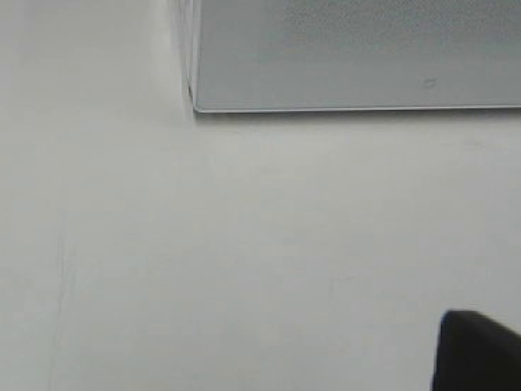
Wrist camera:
Query: Ignoring left-right and up-down, how far ahead of the fingers along the gripper's pointing direction is the microwave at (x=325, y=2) (mm)? A rough figure will do. Number only.
Result: 377
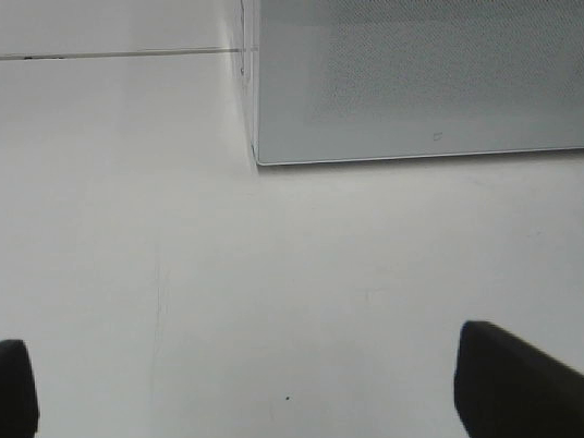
Query: Ignoring left-right and up-down, how far ahead of the fingers along the gripper's pointing direction is the microwave oven (mm)? A rough figure will do. Number only.
Result: 380
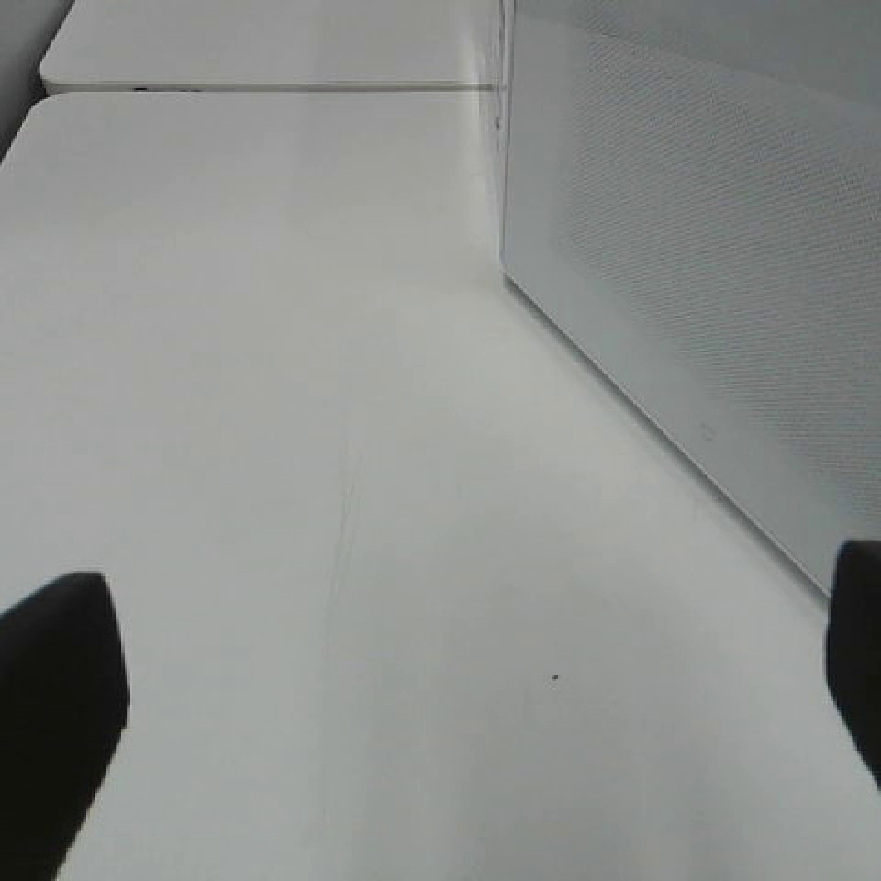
Query: Ignoring left-right and up-down, how far ahead of the fingers along the gripper's pointing direction is the white microwave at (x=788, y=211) (mm)? A rough figure will do. Number only.
Result: 228
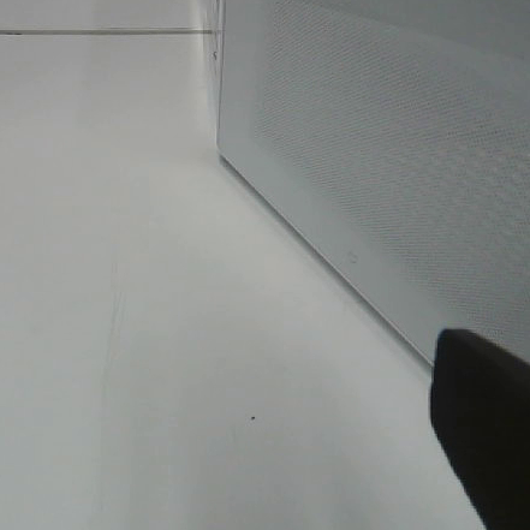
Query: Ignoring left-right and up-down, how far ahead of the fingers along the gripper's pointing direction is the white microwave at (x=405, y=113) (mm)? A rough figure will do. Number only.
Result: 228
